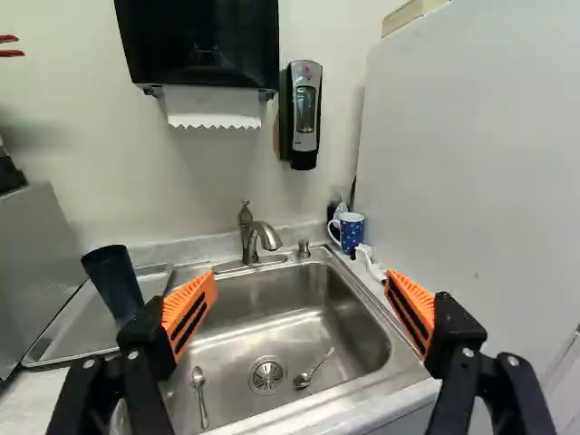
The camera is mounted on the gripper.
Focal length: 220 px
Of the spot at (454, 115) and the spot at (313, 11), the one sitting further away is the spot at (313, 11).
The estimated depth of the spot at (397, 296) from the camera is 0.160 m.
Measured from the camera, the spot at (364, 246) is 0.764 m away.
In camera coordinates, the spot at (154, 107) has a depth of 0.595 m.
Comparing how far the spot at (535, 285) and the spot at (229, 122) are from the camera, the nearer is the spot at (535, 285).
